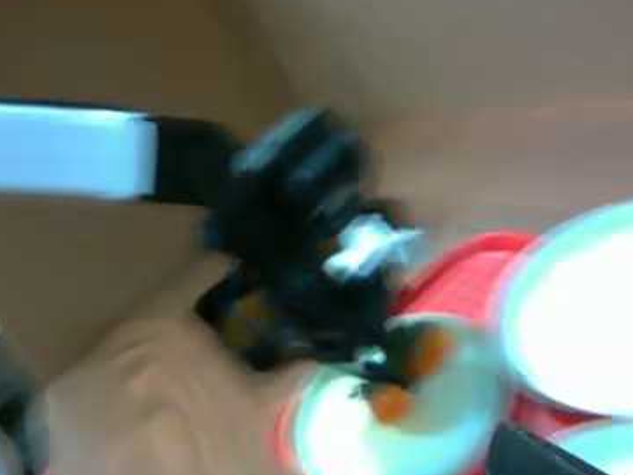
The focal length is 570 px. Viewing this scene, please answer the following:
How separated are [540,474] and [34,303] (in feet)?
3.011

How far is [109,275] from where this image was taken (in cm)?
91.3

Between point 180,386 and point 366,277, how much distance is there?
36.4 centimetres

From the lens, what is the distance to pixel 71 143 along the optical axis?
0.338 meters

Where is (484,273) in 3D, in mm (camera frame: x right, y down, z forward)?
(153, 34, 568)

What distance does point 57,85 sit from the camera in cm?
81.4

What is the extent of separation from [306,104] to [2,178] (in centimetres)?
88.4

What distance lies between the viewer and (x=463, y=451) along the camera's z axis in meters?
0.425

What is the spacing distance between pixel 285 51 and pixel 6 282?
0.660 m

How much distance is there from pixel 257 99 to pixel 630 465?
79.0cm

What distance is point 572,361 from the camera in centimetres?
43.7

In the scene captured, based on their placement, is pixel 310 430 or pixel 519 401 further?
pixel 310 430

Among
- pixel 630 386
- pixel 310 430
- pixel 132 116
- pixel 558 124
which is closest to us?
pixel 132 116

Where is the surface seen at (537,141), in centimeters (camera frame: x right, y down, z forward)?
(24.9, -11.1, 71.2)

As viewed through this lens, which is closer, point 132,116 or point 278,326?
point 132,116

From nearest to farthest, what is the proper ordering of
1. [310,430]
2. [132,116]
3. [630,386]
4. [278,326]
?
[132,116] < [630,386] < [278,326] < [310,430]

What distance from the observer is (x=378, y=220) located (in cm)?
46.1

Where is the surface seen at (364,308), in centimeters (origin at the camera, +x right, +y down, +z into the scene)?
(3.4, 5.3, 43.6)

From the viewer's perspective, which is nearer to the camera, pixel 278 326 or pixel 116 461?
pixel 278 326

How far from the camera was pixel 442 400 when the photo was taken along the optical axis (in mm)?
470

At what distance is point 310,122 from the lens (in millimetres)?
414

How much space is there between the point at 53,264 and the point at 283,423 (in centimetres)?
52.8

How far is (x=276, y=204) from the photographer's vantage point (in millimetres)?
408
